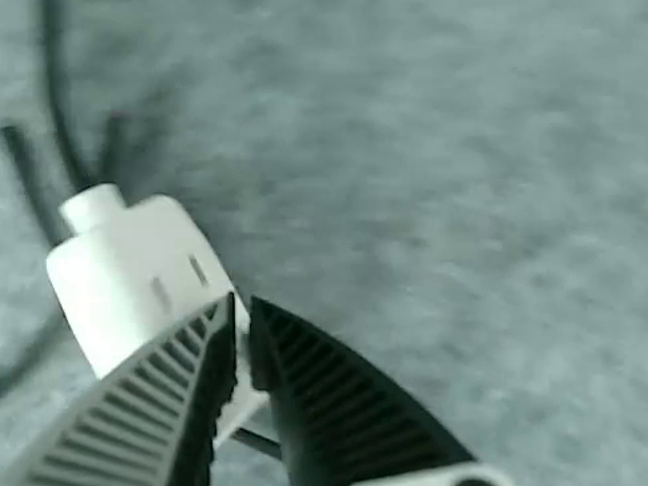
Query: If I'm looking through this camera, how far away is pixel (544, 55)? Roughly is fine. Tell me briefly.
Result: The image puts pixel (544, 55) at a depth of 0.12 m.
Query: Along the viewing direction, how far away is pixel (124, 321)? Roughly is fine. Answer in a sentence.
Result: The estimated depth of pixel (124, 321) from the camera is 0.12 m.
Query: Pixel (465, 18) and pixel (544, 55): distance? Roughly is fine. Answer in a sentence.
Result: The direct distance between pixel (465, 18) and pixel (544, 55) works out to 0.02 m.
Query: What is the distance between the camera and pixel (599, 231)? Roughly is fine. Tell me briefly.
Result: The distance between the lens and pixel (599, 231) is 0.14 m.
Query: If you measured straight from pixel (599, 231) to pixel (202, 414) with a ruler, what would you get? Roughly is fine. Tell me briefly.
Result: The distance separating pixel (599, 231) and pixel (202, 414) is roughly 0.09 m.
Query: Is the camera closer to pixel (340, 183) than to pixel (619, 418)?
Result: yep
